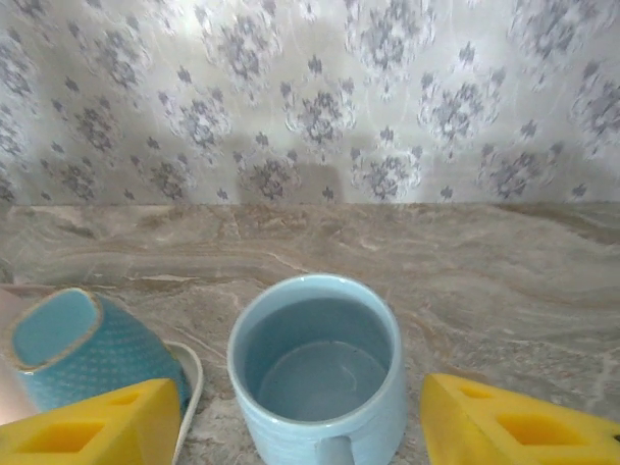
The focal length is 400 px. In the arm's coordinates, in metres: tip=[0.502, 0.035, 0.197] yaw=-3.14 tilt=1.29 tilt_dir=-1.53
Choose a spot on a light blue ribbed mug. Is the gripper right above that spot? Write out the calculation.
Light blue ribbed mug: pixel (318, 376)
Where the gripper would land: below the image
Offset right in the image ≈ -0.007 m
Offset up in the image ≈ 0.098 m
Image right, in the arm's axes = (cos(yaw), sin(yaw)) = (cos(-3.14), sin(-3.14)) = (-1.000, -0.002)
Image up, in the arm's axes = (-sin(yaw), cos(yaw)) = (0.002, -1.000)
Move = offset right × image right + offset up × image up = -0.007 × (-1.000, -0.002) + 0.098 × (0.002, -1.000) = (0.007, -0.098) m
New position = tip + move = (0.502, 0.035) + (0.007, -0.098) = (0.509, -0.063) m
Distance to move = √(0.007² + (-0.098)²) = 0.098 m
Lined up (within 0.02 m)? 0.098 ≥ 0.02, so no
